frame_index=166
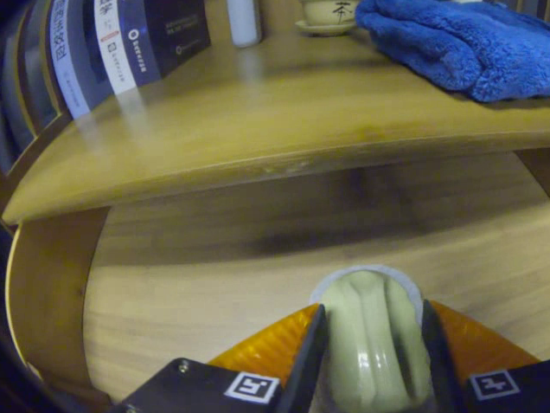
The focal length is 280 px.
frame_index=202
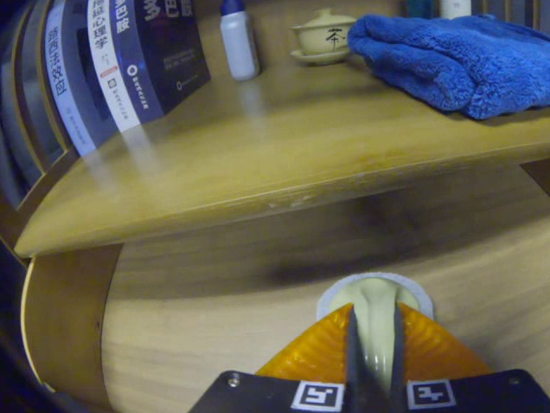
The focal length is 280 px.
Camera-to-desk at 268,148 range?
0.149 metres

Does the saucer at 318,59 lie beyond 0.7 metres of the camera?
no

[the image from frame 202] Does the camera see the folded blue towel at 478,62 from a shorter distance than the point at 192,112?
yes

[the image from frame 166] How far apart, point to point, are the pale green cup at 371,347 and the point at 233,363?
0.062 metres

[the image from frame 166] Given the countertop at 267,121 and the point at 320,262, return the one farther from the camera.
the point at 320,262

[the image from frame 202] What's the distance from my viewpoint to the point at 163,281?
0.254 metres

